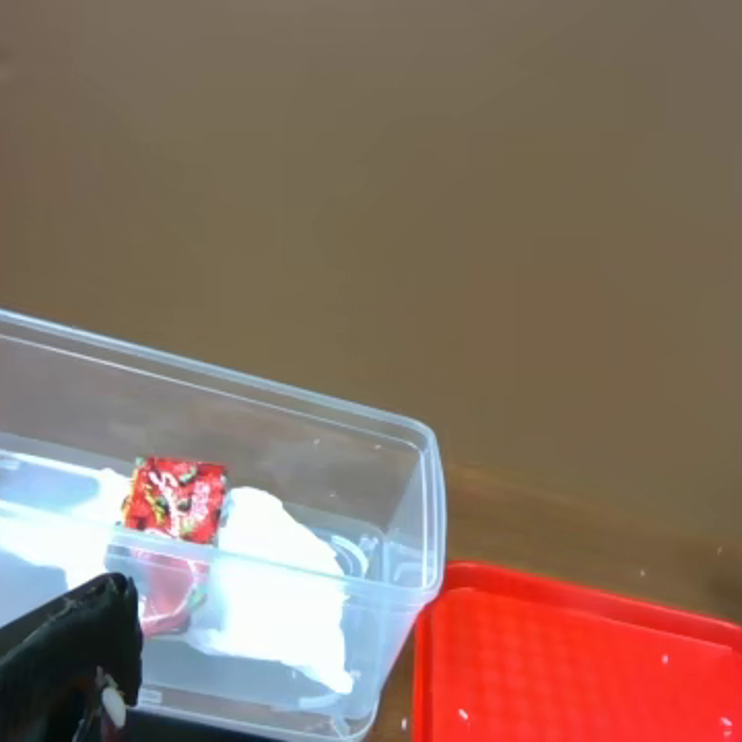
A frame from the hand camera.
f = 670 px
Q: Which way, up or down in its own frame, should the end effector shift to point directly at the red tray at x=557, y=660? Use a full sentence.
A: To aim directly at the red tray at x=557, y=660, the end effector must shift, in its own frame, down.
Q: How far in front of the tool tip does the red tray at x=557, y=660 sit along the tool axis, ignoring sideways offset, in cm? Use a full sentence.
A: The red tray at x=557, y=660 lies ahead of the gripper tips, along the gripper axis, by 24.3 cm.
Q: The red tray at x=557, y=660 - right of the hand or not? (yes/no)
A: Yes.
